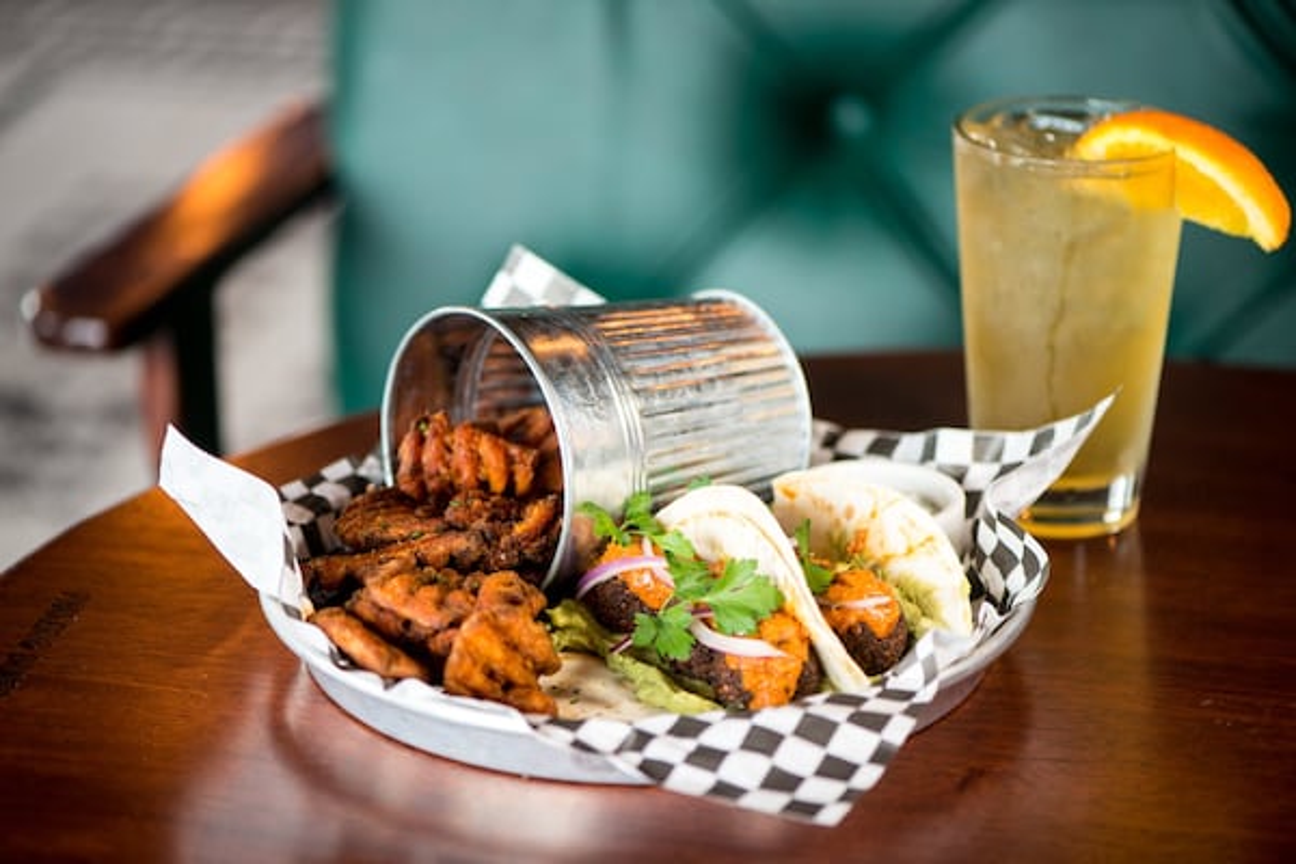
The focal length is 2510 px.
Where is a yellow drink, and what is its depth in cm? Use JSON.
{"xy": [1063, 294], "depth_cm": 82.8}
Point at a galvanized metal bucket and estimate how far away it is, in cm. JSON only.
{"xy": [616, 396], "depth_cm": 76.7}
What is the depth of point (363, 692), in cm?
68.6
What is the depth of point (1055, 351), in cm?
83.6
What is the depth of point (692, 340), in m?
0.813
